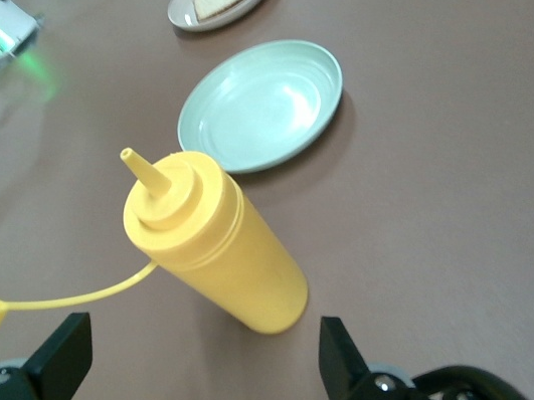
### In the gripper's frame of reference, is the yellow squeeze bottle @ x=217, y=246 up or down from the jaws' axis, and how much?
0.023 metres up.

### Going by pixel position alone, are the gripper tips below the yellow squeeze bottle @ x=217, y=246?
Yes.

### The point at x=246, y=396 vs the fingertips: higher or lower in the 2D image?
Lower.

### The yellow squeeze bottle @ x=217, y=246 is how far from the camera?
0.197 metres.

